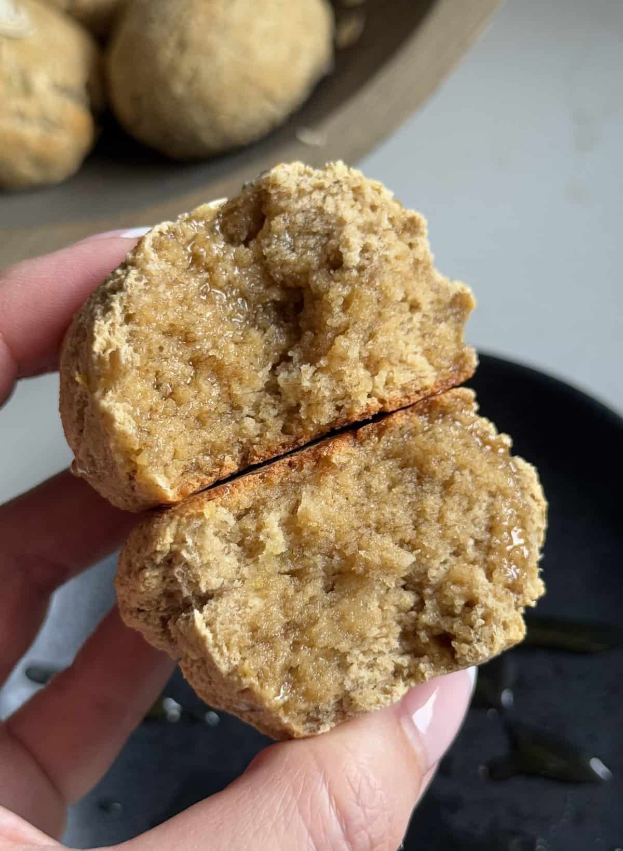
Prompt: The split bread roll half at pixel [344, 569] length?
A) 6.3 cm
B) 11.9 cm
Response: A)

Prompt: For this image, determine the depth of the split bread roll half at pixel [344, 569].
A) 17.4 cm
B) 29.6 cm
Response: A)

